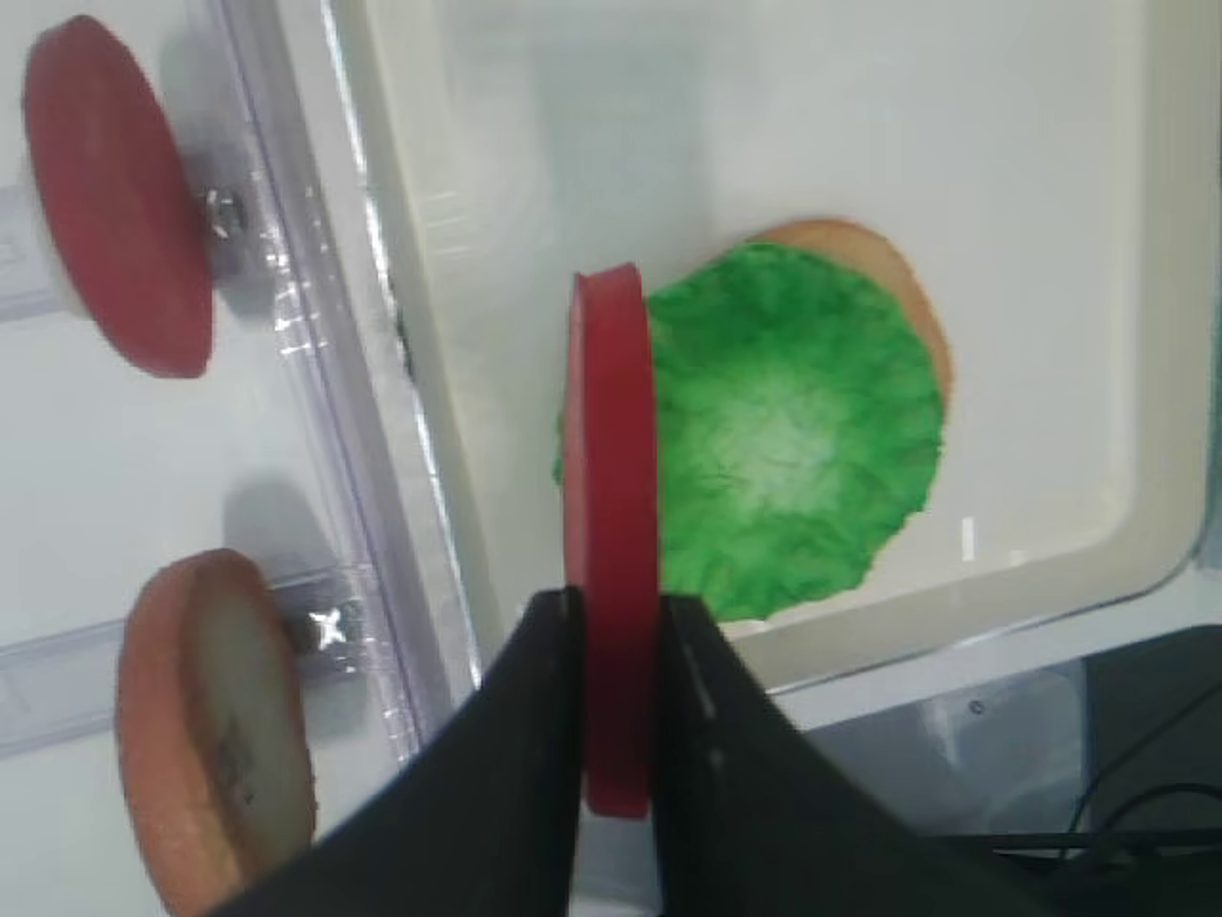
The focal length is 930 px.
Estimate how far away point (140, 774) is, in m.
0.201
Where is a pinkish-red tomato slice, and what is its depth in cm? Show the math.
Pixel: (615, 575)
Opposite edges: (606, 272), (616, 816)
Apparent size = √((616 - 606)² + (816 - 272)²) = 544 px
Real size ≈ 6.7 cm
Distance from the camera = focal length × real size / apparent size = 930 × 6.7 / 544 = 11.5 cm
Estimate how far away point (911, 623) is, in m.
0.332
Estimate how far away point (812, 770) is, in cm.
7.7
